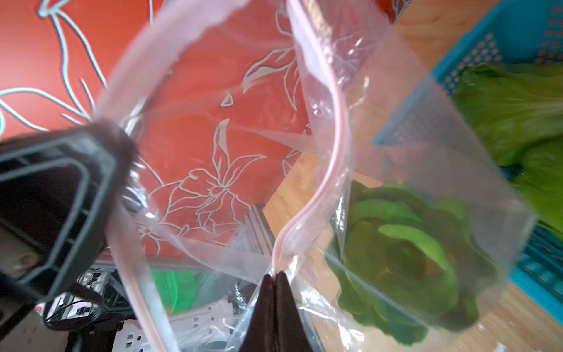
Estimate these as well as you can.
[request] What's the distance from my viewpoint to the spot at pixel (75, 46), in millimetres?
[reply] about 341 millimetres
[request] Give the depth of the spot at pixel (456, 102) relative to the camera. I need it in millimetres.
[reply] about 263 millimetres
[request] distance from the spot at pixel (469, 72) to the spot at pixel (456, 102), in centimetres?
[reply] about 4.1 centimetres
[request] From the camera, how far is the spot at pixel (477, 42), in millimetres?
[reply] about 274 millimetres
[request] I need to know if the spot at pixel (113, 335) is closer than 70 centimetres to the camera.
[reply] yes
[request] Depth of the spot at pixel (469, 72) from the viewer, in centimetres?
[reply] about 26.3 centimetres
